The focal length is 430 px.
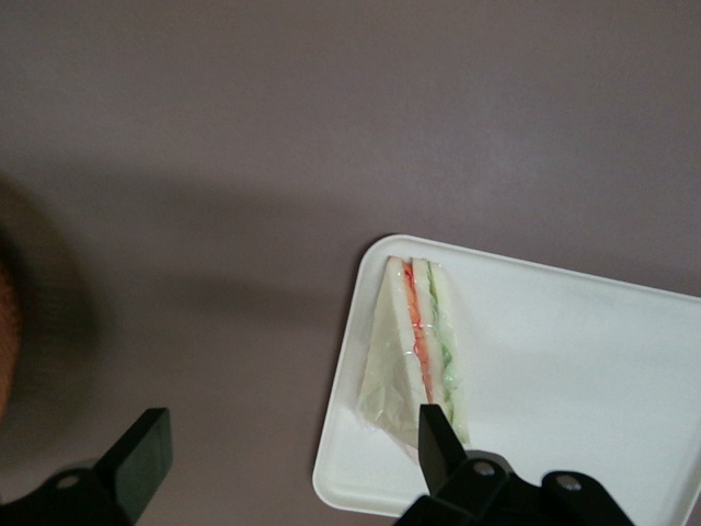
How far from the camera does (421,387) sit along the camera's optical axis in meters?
0.27

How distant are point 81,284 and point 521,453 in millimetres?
419

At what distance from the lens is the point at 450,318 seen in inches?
14.29

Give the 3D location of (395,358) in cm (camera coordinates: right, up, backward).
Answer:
(3.0, -6.4, -30.0)

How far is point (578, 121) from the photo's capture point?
0.34 metres

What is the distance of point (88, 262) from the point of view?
0.34 meters

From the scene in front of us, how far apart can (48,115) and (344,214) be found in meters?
0.24

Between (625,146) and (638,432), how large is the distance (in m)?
0.27

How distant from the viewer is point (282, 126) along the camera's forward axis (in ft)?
1.08

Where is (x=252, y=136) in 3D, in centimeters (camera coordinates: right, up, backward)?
(-7.9, 10.3, -33.0)

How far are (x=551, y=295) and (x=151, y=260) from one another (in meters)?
0.34

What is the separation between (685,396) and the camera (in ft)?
1.30

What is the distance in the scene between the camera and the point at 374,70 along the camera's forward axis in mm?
324

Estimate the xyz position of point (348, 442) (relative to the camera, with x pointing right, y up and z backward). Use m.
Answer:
(-0.004, -0.159, -0.388)

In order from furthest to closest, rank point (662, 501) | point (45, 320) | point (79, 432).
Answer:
point (662, 501)
point (79, 432)
point (45, 320)

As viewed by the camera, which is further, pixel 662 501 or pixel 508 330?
pixel 662 501

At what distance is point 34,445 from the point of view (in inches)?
14.74

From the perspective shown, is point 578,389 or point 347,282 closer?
point 347,282

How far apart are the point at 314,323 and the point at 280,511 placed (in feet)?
0.63

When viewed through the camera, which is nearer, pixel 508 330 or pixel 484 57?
pixel 484 57

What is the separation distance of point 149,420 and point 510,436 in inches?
13.98

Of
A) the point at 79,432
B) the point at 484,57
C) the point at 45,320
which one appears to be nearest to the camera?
the point at 484,57

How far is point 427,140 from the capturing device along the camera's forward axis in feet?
1.10
